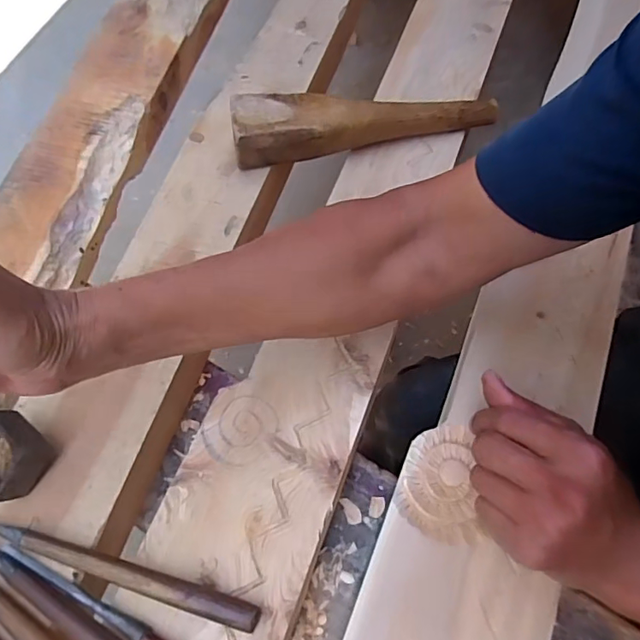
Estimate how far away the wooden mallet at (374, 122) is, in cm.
52.9
